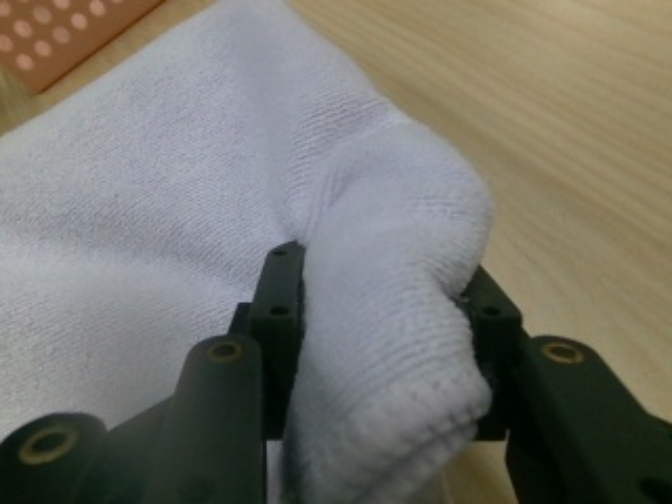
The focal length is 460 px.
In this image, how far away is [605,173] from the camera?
15.9 cm

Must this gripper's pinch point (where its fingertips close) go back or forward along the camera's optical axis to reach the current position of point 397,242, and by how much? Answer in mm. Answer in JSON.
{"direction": "back", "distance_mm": 30}

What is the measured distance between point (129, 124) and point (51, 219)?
0.138 ft

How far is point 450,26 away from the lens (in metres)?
0.217

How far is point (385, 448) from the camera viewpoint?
2.49 inches

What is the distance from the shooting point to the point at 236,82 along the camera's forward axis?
0.524 feet

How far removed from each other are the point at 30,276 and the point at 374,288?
117 mm

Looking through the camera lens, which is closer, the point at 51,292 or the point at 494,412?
the point at 494,412

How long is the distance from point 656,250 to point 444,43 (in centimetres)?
12.9

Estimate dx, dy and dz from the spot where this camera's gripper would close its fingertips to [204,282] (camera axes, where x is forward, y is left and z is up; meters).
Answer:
(0.026, 0.046, -0.003)

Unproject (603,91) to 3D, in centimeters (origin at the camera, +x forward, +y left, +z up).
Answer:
(17.5, -10.2, 6.1)

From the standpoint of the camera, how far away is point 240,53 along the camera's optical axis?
0.535 feet

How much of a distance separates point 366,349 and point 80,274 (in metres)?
0.108

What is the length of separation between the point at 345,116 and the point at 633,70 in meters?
0.128

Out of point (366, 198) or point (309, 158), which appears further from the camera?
point (309, 158)

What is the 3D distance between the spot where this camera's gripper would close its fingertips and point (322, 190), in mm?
24

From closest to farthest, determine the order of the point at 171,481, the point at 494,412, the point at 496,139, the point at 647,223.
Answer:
the point at 171,481 → the point at 494,412 → the point at 647,223 → the point at 496,139

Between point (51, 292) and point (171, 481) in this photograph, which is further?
point (51, 292)

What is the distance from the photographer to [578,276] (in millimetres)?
146

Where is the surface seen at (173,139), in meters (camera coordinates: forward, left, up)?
(0.159, 0.057, 0.040)

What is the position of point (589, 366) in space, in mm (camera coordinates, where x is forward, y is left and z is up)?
(68, -37, -17)

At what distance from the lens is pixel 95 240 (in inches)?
5.73

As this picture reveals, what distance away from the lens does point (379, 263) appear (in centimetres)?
8.0

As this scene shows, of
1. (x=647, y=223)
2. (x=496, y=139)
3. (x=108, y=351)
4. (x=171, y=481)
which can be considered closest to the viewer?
(x=171, y=481)

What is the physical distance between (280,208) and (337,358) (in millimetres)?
66

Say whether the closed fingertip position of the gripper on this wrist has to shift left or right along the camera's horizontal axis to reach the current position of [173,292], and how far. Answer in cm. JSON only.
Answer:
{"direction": "left", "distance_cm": 5.5}

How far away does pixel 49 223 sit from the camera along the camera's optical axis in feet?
0.482
